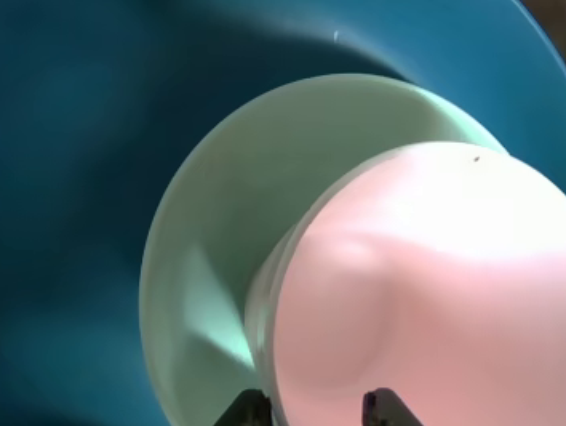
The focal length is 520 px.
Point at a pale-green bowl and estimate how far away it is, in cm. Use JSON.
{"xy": [197, 263], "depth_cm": 13.5}
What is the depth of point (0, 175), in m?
0.14
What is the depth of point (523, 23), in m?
0.16
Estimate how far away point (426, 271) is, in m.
0.14
